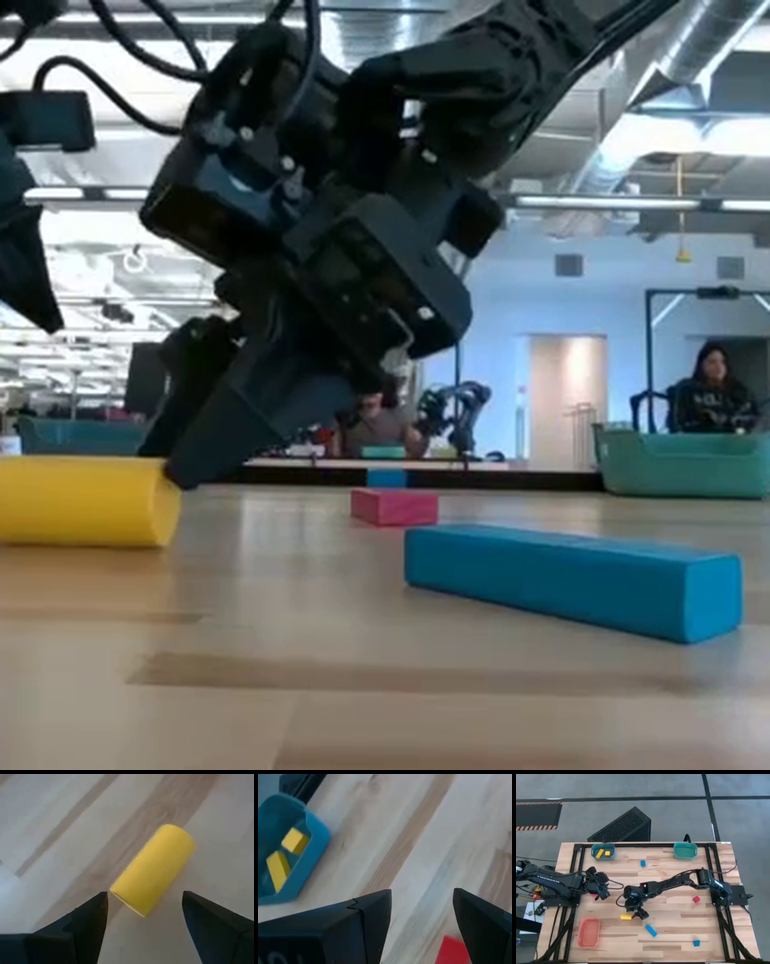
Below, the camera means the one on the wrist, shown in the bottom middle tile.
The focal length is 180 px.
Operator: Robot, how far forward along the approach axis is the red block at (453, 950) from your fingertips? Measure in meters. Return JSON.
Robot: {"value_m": 0.052}
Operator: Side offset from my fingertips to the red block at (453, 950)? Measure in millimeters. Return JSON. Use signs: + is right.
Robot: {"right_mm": 41}
